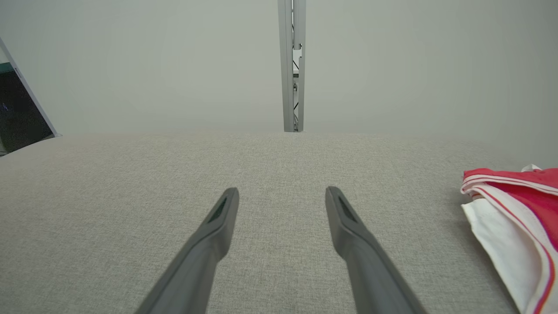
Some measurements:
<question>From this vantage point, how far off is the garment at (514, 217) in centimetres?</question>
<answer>16.7 cm.</answer>
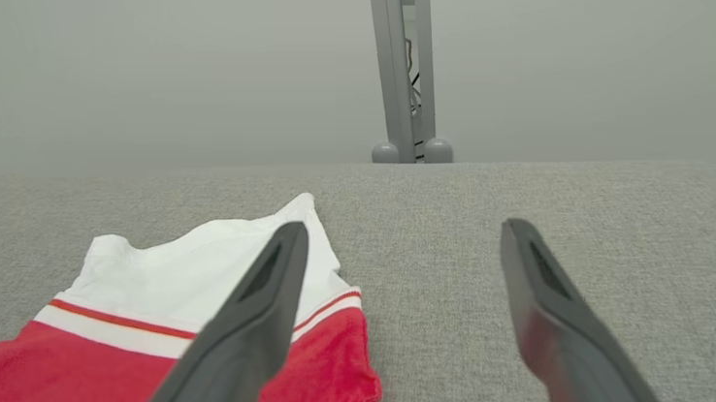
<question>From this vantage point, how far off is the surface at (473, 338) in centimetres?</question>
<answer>21.5 cm.</answer>
